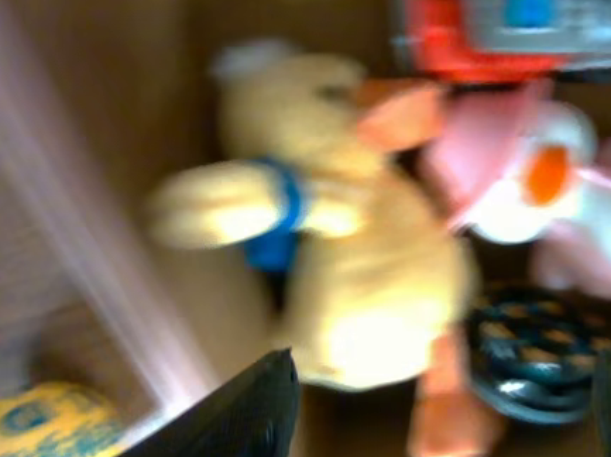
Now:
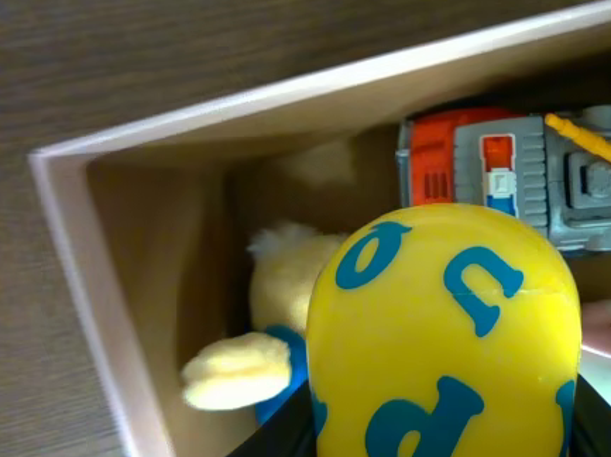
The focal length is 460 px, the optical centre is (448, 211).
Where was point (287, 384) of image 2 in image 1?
[275, 219]
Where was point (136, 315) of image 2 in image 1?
[71, 133]
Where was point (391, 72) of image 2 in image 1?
out of view
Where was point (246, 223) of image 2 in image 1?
[211, 47]
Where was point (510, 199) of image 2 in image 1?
out of view
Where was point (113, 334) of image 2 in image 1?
[43, 154]
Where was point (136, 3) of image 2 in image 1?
out of view
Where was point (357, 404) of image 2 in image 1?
moved
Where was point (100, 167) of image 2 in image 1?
out of view
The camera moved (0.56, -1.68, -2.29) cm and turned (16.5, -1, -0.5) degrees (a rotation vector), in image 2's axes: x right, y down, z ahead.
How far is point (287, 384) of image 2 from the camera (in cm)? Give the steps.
In image 1: (275, 219)
Lens distortion: small
Without the rotation = (275, 219) rotated by (-16.5, 1, 0.5) degrees = (276, 354)
Parallax in y = 354 − 384 = -30 px
Pixels from centre = 354 − 211 = 143 px
Depth = (focal length × move down − pixels from centre × move ahead) / parallax = (460 × (-1.68) − 143 × (-2.29)) / (-30) = (-772.8 − (-327.47)) / (-30) = -445.33 / (-30) = 14.8 cm
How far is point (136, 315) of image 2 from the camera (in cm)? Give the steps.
In image 1: (71, 133)
Lens distortion: small
Without the rotation = (71, 133) rotated by (-16.5, 1, 0.5) degrees = (87, 263)
Parallax in y = 263 − 315 = -52 px
Pixels from centre = 263 − 211 = 52 px
Depth = (focal length × move down − pixels from centre × move ahead) / parallax = (460 × (-1.68) − 52 × (-2.29)) / (-52) = (-772.8 − (-119.08)) / (-52) = -653.72 / (-52) = 12.6 cm
